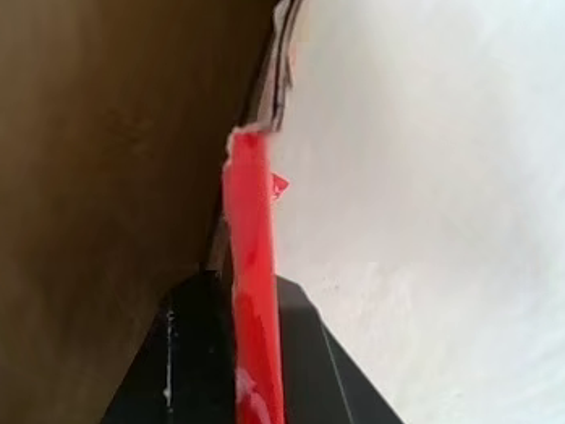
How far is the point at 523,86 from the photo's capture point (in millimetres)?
149

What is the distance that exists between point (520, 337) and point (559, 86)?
55 mm

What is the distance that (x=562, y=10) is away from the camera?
14.9cm

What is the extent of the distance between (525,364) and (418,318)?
2.4 centimetres

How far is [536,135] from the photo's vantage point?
14.8 cm

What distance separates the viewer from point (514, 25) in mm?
150

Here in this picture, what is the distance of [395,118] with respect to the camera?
0.154m

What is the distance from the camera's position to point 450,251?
14.8 cm

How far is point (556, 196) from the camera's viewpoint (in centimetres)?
14.7

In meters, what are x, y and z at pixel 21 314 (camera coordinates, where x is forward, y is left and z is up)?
(0.080, 0.034, -0.013)

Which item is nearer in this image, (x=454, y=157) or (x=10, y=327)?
(x=10, y=327)

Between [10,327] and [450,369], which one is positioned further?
[450,369]

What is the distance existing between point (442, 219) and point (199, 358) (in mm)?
93

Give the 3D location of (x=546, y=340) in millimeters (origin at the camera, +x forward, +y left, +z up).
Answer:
(143, -55, -27)

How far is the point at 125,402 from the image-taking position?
65 mm

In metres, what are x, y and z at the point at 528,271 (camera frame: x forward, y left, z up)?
(0.146, -0.052, -0.013)

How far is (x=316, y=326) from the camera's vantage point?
0.250 feet

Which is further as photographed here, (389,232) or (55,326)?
(389,232)

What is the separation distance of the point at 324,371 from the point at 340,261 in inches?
3.20

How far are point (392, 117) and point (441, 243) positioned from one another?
0.031 m
